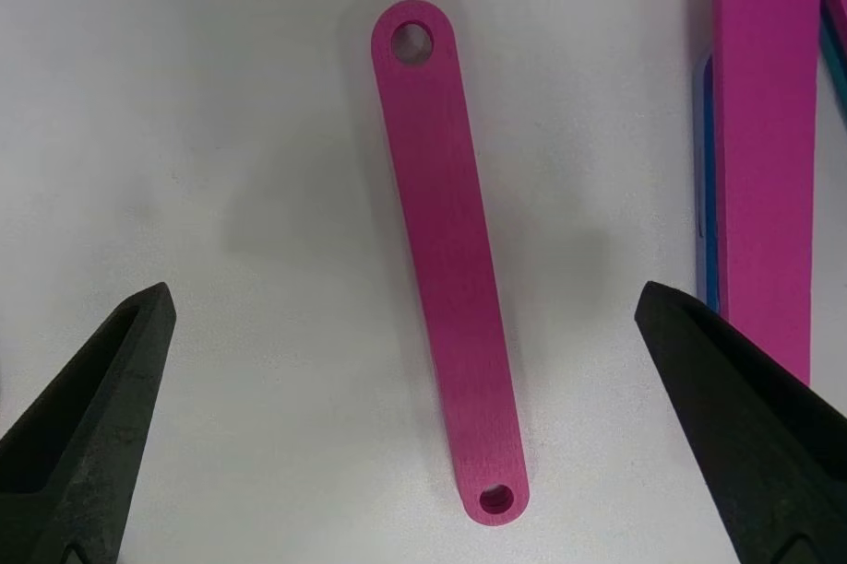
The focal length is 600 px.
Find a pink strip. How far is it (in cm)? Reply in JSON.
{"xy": [426, 116], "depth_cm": 13.0}
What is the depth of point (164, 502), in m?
0.163
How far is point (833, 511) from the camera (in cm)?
7.0
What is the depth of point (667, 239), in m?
0.145
